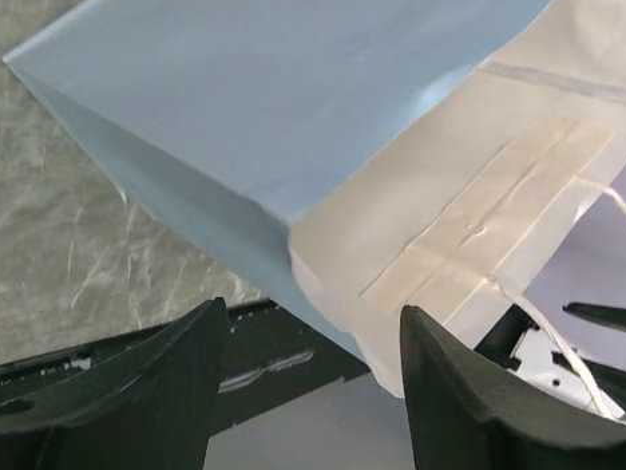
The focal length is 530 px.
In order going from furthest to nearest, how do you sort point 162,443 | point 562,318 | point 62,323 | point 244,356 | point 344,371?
point 562,318 > point 344,371 > point 244,356 > point 62,323 > point 162,443

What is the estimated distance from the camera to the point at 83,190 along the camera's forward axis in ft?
1.156

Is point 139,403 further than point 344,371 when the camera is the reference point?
No

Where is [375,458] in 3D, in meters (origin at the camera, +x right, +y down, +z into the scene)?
(0.084, 0.303, 0.696)

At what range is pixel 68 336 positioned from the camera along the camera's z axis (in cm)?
37.5

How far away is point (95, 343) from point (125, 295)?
41 mm

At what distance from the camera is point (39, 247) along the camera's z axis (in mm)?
345

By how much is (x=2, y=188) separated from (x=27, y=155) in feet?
0.080

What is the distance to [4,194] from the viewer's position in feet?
1.060

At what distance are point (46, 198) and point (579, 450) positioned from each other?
1.170ft

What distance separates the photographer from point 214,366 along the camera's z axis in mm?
135

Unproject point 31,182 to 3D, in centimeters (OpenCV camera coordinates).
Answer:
(-17.5, -3.2, 33.1)

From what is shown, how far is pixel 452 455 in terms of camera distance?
84 mm

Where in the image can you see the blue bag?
(240, 71)

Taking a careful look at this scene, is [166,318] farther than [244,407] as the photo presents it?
No

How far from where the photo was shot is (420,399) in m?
0.114

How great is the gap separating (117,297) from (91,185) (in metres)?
0.088

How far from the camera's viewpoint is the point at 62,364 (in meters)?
0.378
